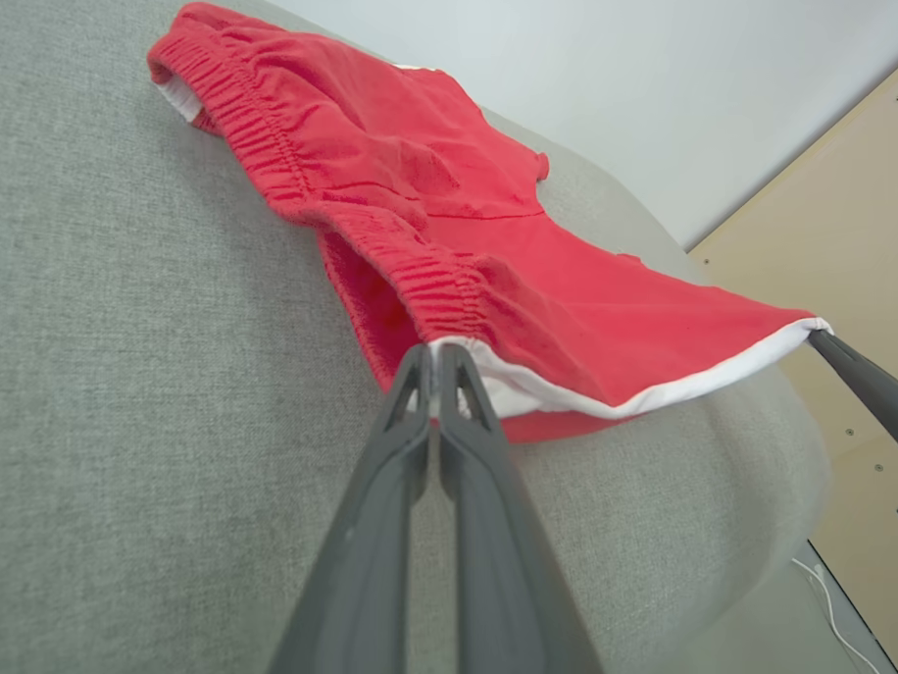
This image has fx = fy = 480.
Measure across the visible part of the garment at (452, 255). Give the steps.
Physical size ≈ 26.3 cm
Endpoints: (148, 56), (676, 402)
Size in the image = √((676 − 148)² + (402 − 56)²) = 631 px
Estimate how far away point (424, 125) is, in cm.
29.3
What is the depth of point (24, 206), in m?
0.135
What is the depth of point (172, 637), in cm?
10.7
